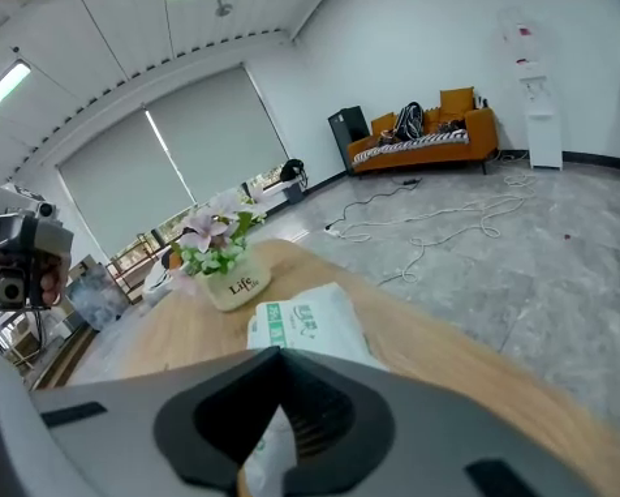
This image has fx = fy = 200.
Which is closest to the camera between point (384,184) and point (227,101)?
=> point (384,184)
From where this photo was taken, how far away is point (305,218)? Report lengths in m. Round it. Leave out the unit.
=> 2.3
For this image, determine the depth of point (216,170). Report lengths in m. Round it. Leave out the unit.
=> 2.8
Please tell me the depth of point (164,93) as seen from the camera. Report lengths in m. Round it. Leave out the unit.
=> 2.1
